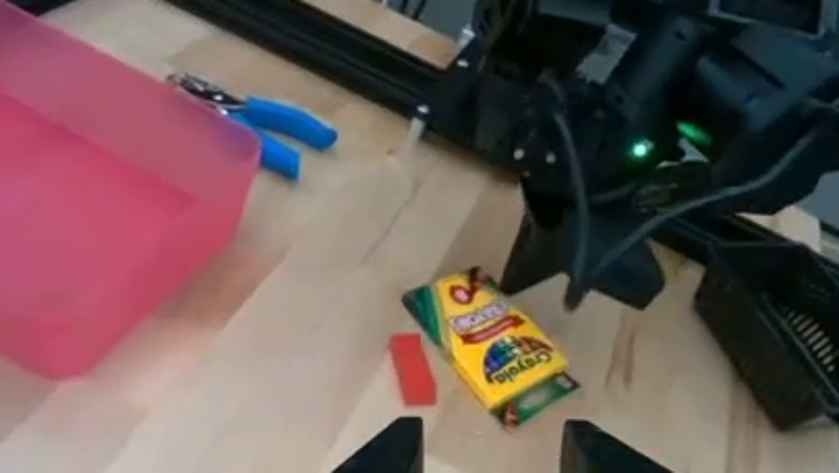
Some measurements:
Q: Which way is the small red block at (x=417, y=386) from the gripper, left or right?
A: left
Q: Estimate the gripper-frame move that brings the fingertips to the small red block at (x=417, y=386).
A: left 17 millimeters, down 119 millimeters, forward 283 millimeters
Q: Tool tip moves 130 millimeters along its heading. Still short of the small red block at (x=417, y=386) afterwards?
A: yes
